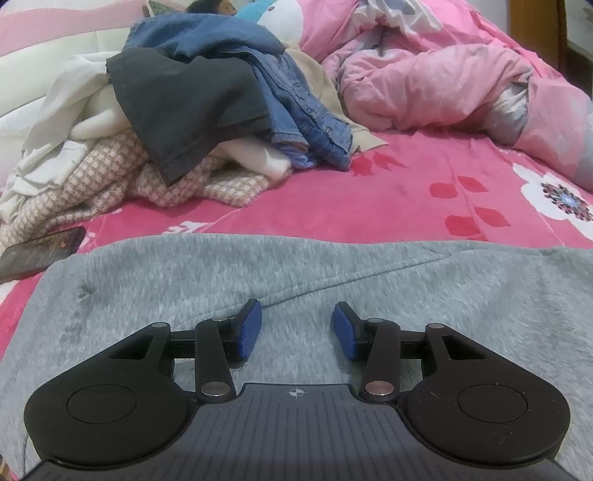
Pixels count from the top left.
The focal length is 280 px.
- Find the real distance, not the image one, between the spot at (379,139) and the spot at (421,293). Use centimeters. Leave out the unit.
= 40.9
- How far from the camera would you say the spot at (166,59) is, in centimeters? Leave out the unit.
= 23.9
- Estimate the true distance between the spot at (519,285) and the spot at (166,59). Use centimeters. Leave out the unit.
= 40.4
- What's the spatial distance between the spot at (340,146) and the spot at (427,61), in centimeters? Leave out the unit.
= 33.3
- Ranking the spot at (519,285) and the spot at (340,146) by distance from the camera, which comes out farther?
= spot at (340,146)
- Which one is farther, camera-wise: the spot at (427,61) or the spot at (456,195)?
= spot at (427,61)
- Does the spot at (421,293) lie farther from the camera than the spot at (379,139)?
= no
